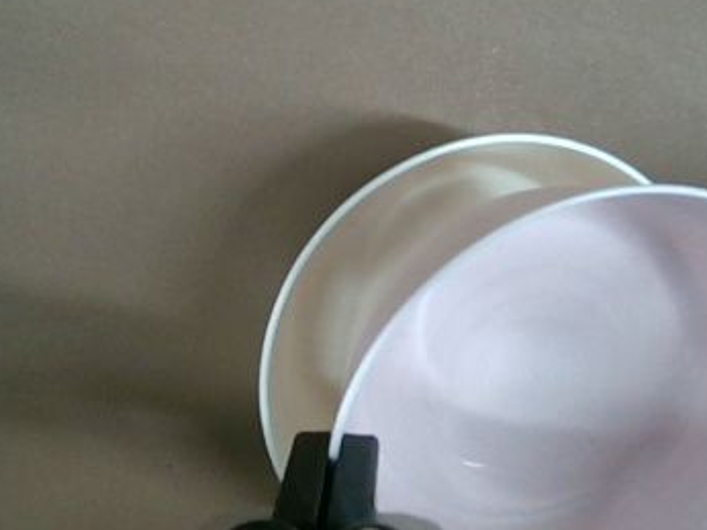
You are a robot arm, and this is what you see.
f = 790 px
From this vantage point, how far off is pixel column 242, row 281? Approximately 22.2 centimetres.
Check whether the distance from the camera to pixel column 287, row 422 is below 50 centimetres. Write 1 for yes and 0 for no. 1
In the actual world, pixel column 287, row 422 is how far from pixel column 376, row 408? My estimate is 3.8 centimetres.
